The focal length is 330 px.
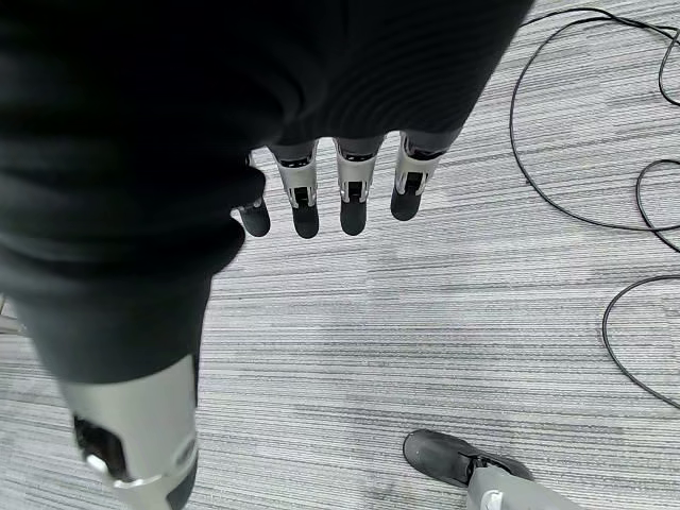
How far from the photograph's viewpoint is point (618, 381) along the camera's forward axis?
0.513 m

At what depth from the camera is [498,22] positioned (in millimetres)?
60

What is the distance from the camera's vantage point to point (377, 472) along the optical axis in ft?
1.899

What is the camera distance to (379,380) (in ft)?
2.015

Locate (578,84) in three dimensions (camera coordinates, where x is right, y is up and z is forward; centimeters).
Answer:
(49.6, 36.4, 65.1)

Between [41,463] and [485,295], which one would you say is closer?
[485,295]

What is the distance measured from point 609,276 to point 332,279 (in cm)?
47.4

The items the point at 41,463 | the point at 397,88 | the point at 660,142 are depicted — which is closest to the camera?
the point at 397,88

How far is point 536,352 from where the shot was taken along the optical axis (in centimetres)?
55.5

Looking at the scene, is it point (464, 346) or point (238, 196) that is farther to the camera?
point (464, 346)

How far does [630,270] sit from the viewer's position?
21.32 inches

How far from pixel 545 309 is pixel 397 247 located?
0.271 metres

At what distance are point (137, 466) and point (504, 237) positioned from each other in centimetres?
66.4

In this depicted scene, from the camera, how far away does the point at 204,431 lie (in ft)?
2.332

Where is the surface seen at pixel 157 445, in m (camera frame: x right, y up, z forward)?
(-0.032, -0.034, 0.065)

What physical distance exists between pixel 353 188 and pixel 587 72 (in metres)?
0.780

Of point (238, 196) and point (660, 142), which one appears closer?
point (238, 196)

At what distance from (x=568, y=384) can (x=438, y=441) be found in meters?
0.225

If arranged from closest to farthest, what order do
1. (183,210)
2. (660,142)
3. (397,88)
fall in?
1. (183,210)
2. (397,88)
3. (660,142)

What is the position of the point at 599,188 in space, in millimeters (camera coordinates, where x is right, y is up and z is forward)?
(486, 146, 592)

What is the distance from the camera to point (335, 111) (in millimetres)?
81

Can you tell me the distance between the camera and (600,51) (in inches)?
25.73

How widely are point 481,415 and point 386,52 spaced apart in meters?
0.618
